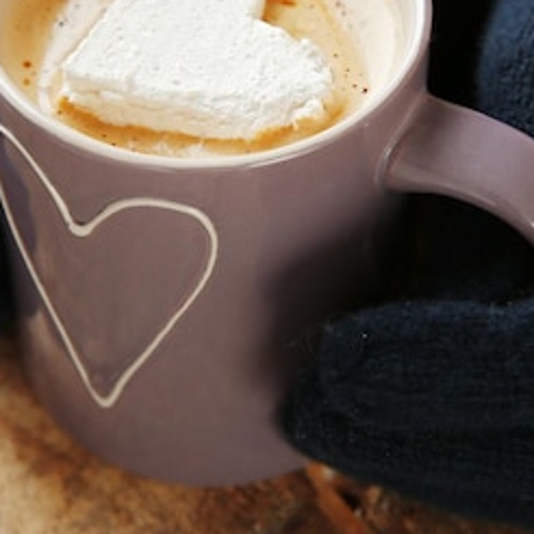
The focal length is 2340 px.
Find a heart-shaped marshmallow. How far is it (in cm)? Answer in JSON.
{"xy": [196, 51], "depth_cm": 42.9}
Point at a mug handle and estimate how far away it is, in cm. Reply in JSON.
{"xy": [496, 176], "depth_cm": 42.8}
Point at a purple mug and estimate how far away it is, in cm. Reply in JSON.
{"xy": [222, 231], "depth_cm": 41.8}
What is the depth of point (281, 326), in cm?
44.5
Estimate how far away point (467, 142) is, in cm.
43.2
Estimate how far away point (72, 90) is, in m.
0.43
